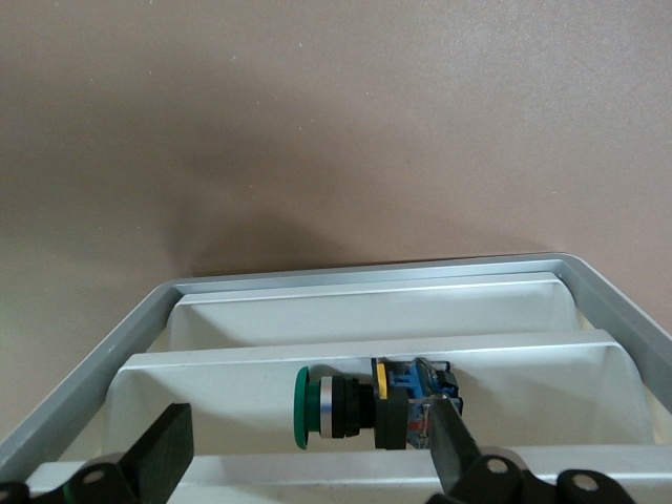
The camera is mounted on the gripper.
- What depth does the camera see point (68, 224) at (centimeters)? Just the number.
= 28.6
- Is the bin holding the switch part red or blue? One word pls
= White
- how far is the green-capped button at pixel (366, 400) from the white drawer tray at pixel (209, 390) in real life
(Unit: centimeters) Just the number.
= 8.6
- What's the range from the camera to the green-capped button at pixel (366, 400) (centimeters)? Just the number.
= 18.8
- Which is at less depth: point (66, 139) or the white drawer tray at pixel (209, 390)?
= white drawer tray at pixel (209, 390)
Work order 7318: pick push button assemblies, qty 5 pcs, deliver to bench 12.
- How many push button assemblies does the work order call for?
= 5 pcs
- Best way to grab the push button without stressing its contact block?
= Grip it around the black cylindrical body behind the cap, and keep the jaws off the contact block.
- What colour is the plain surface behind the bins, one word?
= Brown
